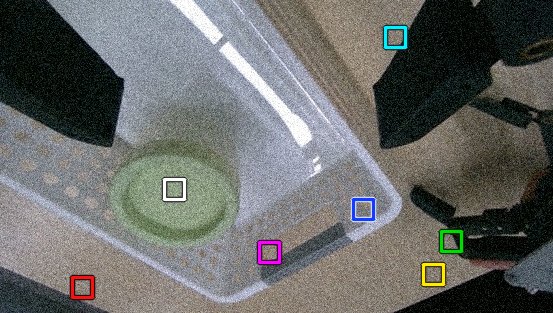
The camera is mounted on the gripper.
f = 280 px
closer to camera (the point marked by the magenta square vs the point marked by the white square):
point marked by the white square
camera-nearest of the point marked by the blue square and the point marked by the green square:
point marked by the blue square
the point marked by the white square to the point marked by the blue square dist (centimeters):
13
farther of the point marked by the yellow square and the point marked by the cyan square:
point marked by the yellow square
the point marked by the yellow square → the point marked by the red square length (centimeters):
44
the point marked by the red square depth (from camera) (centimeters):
34
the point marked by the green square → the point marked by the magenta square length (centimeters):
21
